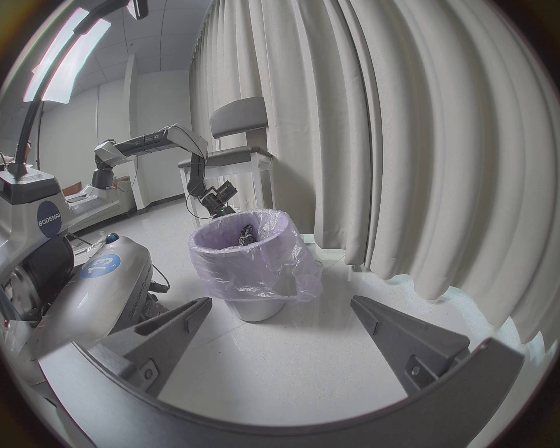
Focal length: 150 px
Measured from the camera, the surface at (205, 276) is 28 centimetres away.
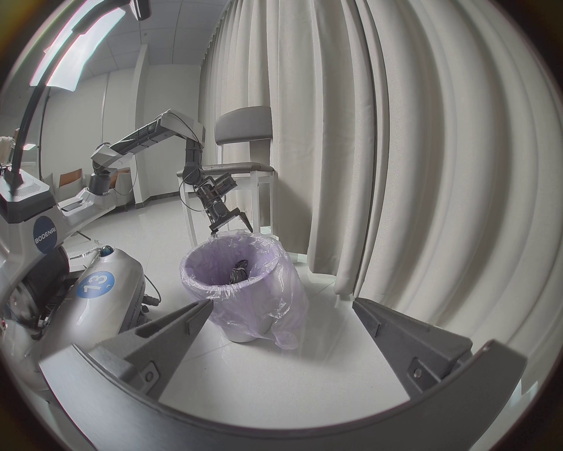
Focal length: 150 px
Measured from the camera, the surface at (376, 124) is 28 centimetres away.
